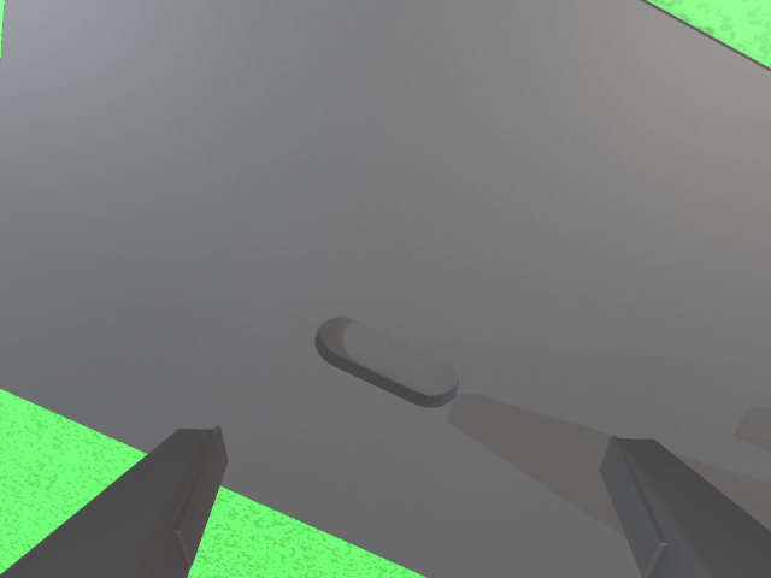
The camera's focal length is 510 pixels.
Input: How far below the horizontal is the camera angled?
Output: 62°.
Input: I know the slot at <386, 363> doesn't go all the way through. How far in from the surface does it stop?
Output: 0.5 cm.
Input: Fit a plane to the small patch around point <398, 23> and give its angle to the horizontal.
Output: 0°.
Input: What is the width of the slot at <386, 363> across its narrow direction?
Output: 1.5 cm.
